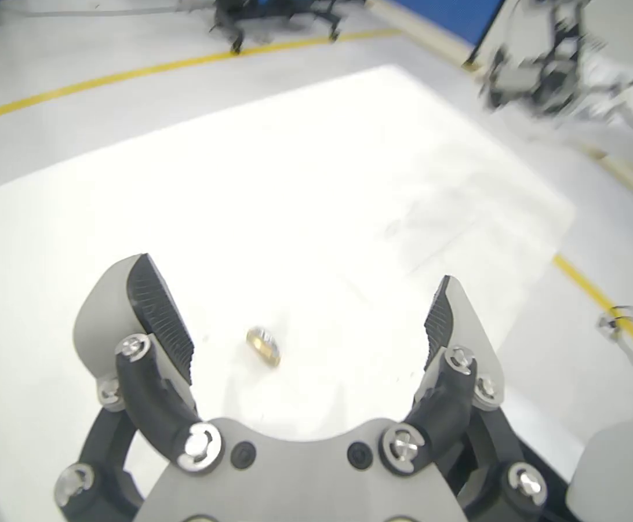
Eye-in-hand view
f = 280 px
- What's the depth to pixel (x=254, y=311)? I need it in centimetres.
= 33.3
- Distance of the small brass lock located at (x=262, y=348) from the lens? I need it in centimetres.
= 30.4
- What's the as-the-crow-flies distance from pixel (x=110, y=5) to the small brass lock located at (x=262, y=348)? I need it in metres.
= 3.105
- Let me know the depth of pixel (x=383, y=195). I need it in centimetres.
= 48.1
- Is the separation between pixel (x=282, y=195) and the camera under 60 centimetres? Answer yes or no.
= yes
